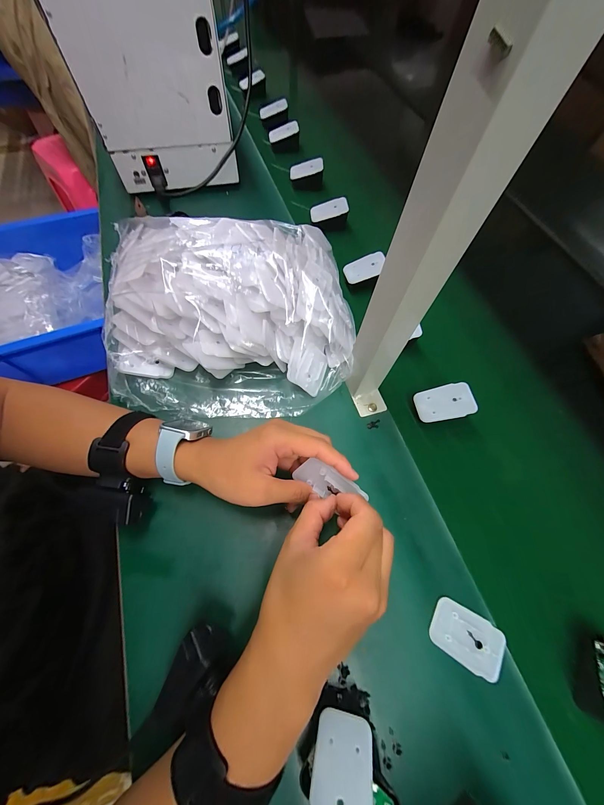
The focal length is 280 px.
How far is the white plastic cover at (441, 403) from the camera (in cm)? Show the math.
Edges: (416, 411), (473, 395)
Actual size: about 7.6 cm
Size in the image = sqrt((473 - 416)^2 + (411 - 395)^2) = 59 px
Distance = focal length * actual size / size in the image = 280 * 7.6 / 59 = 36.1 cm
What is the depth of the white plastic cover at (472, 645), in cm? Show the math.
Edges: (431, 619), (503, 661)
Actual size: about 8.1 cm
Size in the image = sqrt((503 - 431)^2 + (661 - 619)^2) = 83 px
Distance = focal length * actual size / size in the image = 280 * 8.1 / 83 = 27.3 cm
